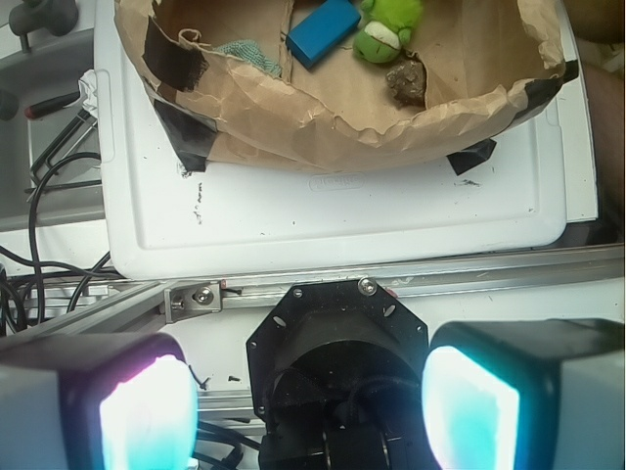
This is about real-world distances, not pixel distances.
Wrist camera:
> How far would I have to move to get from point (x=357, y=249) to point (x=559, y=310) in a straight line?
~19.3 cm
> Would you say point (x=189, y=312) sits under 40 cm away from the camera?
Yes
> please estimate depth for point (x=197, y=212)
~27.0 cm
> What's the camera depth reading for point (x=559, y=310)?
~27.0 cm
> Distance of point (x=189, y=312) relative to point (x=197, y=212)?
~8.3 cm
